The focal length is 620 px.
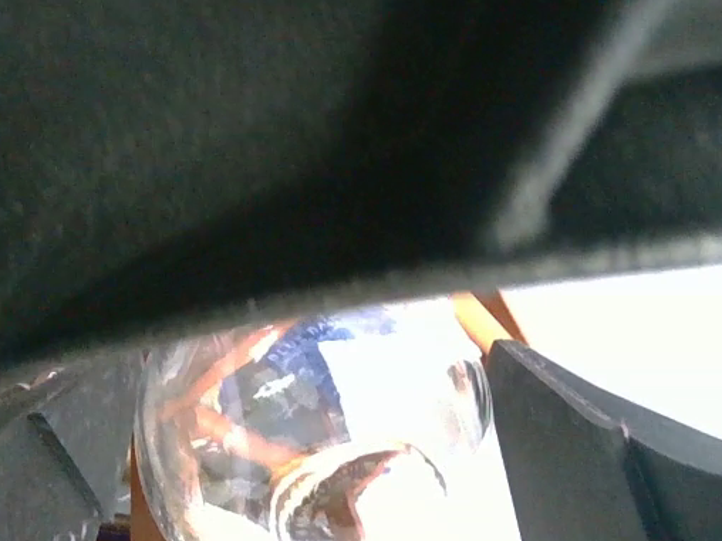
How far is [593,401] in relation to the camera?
10.4 centimetres

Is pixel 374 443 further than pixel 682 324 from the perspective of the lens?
No

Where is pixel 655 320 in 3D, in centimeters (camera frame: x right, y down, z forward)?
(21.8, 3.7, 47.0)

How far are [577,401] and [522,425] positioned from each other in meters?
0.026

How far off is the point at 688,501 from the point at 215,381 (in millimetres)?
81

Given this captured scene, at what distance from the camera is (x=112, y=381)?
12.3cm

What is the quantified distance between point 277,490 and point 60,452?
0.133ft

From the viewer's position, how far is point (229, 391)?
0.119m

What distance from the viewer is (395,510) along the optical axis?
12.1cm

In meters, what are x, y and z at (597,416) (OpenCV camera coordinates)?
(0.036, 0.022, 0.097)

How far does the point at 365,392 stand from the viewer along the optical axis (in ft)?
0.396

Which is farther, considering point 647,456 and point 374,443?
point 374,443

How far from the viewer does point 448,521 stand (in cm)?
12.6

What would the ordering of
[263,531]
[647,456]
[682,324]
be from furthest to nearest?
1. [682,324]
2. [263,531]
3. [647,456]

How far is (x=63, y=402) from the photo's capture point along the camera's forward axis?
10.1 cm

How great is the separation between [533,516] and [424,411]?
0.095ft

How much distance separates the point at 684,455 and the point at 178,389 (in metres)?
0.088

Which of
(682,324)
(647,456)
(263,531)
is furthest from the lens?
(682,324)

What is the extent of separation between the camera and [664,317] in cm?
46.7

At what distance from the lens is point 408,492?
12.1 cm

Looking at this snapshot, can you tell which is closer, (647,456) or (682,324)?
(647,456)

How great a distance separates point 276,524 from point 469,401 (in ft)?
0.151

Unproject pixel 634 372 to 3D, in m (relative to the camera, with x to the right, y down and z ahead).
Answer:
(0.200, 0.075, 0.464)
